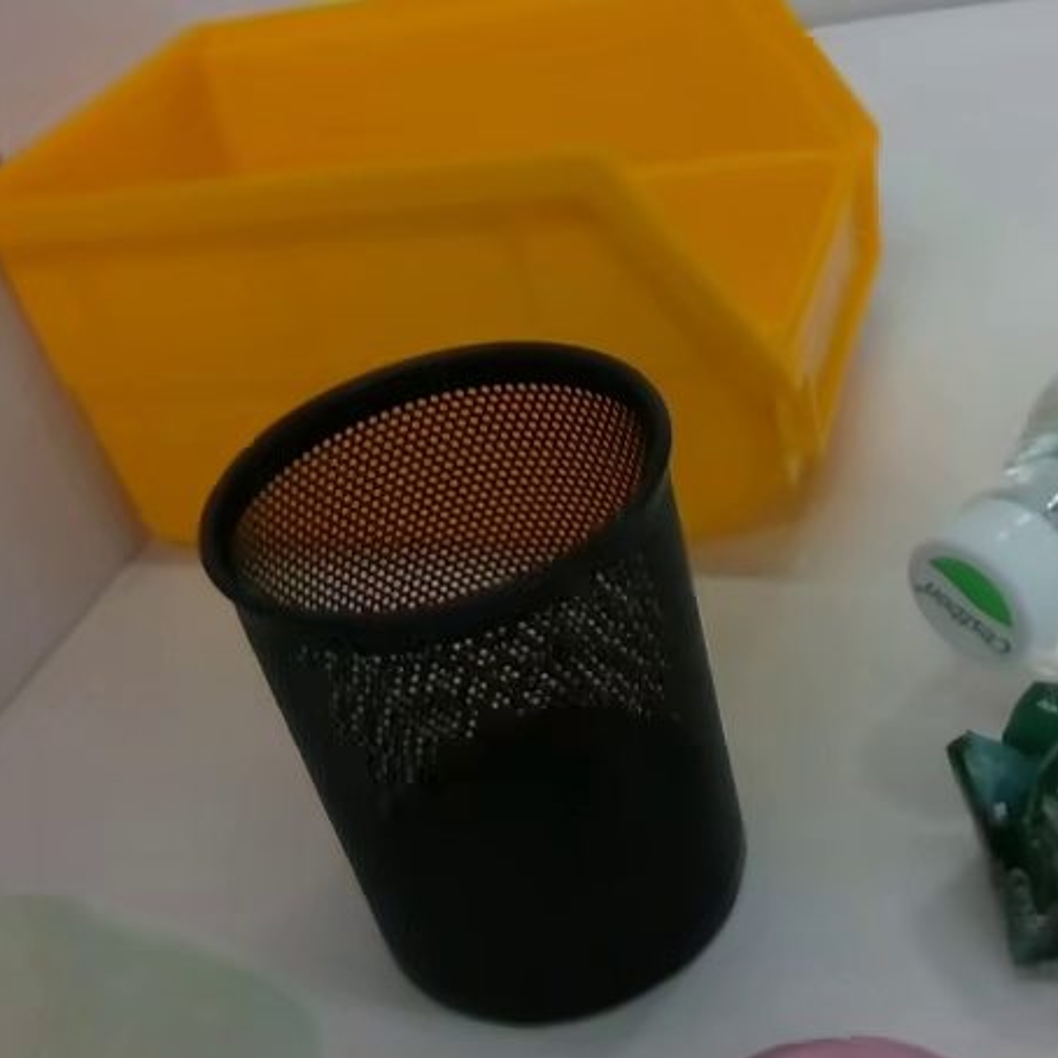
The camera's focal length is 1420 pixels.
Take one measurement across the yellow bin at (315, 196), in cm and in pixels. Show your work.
True span ≈ 23.5 cm
Edges: (11, 275), (875, 263)
Span in pixels = sqrt((875 - 11)^2 + (275 - 263)^2) = 864 px
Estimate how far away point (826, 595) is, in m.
0.34
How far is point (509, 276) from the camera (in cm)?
32.2
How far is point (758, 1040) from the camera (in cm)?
25.1
